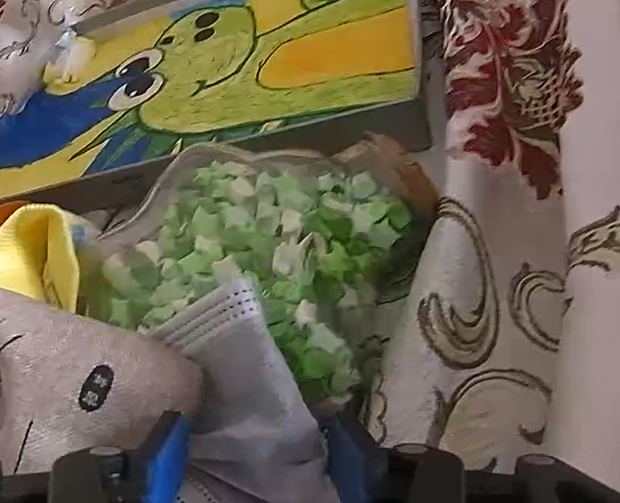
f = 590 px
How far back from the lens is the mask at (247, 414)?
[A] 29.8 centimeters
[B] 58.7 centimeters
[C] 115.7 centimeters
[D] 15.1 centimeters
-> [D] 15.1 centimeters
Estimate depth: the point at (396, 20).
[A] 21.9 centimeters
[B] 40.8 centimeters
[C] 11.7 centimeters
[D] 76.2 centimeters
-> [B] 40.8 centimeters
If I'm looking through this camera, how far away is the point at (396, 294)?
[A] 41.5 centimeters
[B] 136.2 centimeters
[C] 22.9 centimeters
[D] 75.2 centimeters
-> [C] 22.9 centimeters
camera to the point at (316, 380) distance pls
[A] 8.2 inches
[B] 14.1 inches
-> [A] 8.2 inches
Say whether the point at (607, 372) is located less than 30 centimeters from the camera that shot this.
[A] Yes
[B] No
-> [A] Yes
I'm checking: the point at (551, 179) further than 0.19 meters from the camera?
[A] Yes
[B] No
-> [A] Yes
